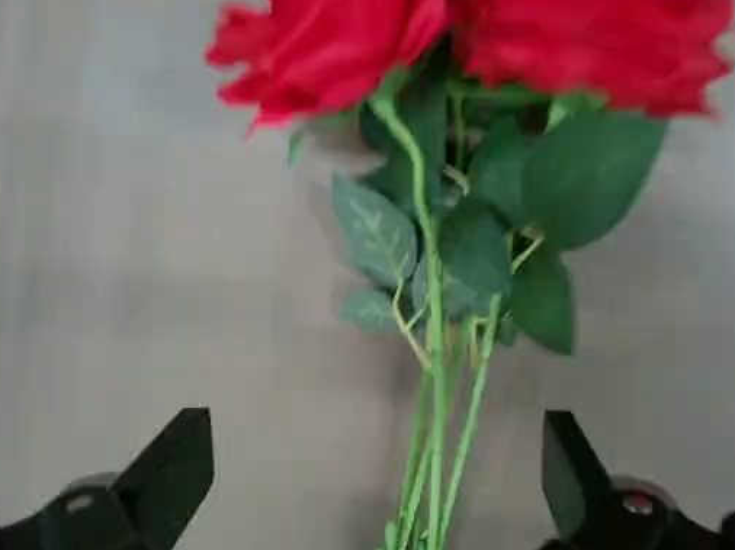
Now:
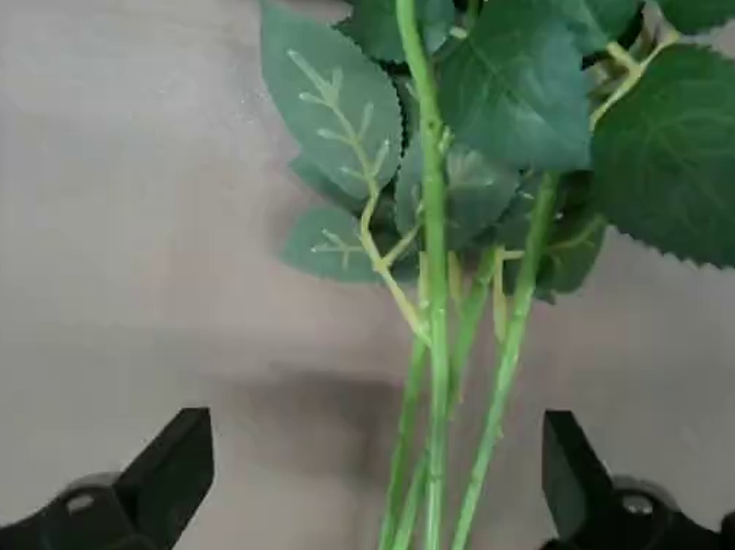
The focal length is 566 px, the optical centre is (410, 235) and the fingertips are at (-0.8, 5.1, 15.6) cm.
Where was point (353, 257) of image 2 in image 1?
[386, 319]
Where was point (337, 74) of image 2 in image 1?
[378, 215]
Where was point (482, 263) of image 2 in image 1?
[464, 325]
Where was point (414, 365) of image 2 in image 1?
[423, 384]
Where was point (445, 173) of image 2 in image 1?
[441, 280]
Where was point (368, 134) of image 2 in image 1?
[397, 246]
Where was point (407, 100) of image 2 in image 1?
[420, 235]
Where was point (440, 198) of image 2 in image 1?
[438, 292]
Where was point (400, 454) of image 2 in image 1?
[415, 440]
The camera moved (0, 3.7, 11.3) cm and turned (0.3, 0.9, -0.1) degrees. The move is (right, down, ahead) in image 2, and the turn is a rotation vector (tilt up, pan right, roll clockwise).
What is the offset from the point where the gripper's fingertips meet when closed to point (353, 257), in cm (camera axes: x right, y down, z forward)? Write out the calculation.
In image 1: (386, 319)
Lens distortion: small
Without the rotation = (386, 319) rotated by (-0.3, -0.9, 0.1) degrees = (377, 322)
Disparity in y = 322 − 257 = 65 px
Pixels from centre = 322 − 235 = 87 px
Depth = (focal length × move down − pixels from centre × move ahead) / disparity = (566 × 3.7 − 87 × 11.3) / 65 = (2094.2 − 983.1) / 65 = 1111.1 / 65 = 17.1 cm
Right of the camera = (x − centre x) × depth / focal length = (353 − 410) × 17.1 / 566 = -1.7 cm
Down from the camera = (y − centre y) × depth / focal length = (257 − 235) × 17.1 / 566 = 0.7 cm
Offset = (right, down, depth) − fingertips = (-1.7, 0.7, 17.1) − (-0.8, 5.1, 15.6) = (-0.9, -4.4, 1.5) cm
Between the fingers? no
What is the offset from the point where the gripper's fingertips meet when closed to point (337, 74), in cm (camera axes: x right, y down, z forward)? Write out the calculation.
In image 1: (378, 215)
Lens distortion: small
Without the rotation = (378, 215) rotated by (-0.3, -0.9, 0.1) degrees = (369, 218)
Disparity in y = 218 − 74 = 144 px
Pixels from centre = 218 − 235 = -17 px
Depth = (focal length × move down − pixels from centre × move ahead) / disparity = (566 × 3.7 − (-17) × 11.3) / 144 = (2094.2 − (-192.1)) / 144 = 2286.3 / 144 = 15.9 cm
Right of the camera = (x − centre x) × depth / focal length = (337 − 410) × 15.9 / 566 = -2.1 cm
Down from the camera = (y − centre y) × depth / focal length = (74 − 235) × 15.9 / 566 = -4.5 cm
Offset = (right, down, depth) − fingertips = (-2.1, -4.5, 15.9) − (-0.8, 5.1, 15.6) = (-1.3, -9.6, 0.3) cm
Between the fingers? no
